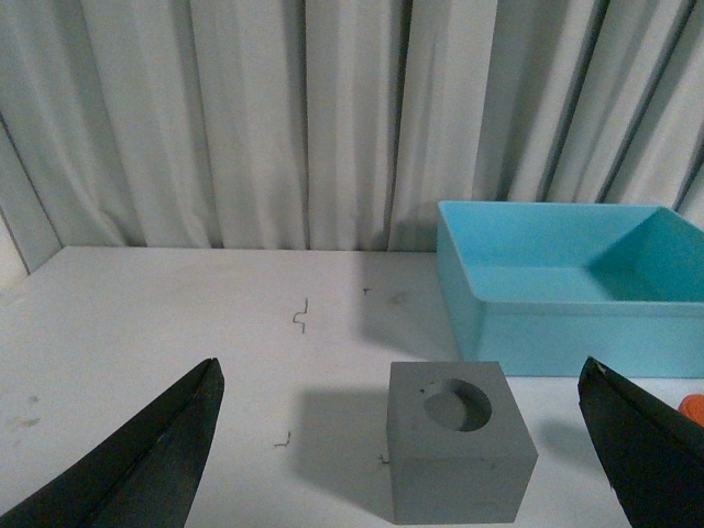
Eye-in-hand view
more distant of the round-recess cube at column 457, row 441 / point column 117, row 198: Point column 117, row 198.
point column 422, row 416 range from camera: 30.8 cm.
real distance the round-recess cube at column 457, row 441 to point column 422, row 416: 2.9 cm.
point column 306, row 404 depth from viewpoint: 42.2 cm.
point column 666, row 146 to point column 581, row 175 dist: 11.1 cm.
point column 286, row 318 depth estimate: 53.6 cm.
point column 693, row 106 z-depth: 54.9 cm.
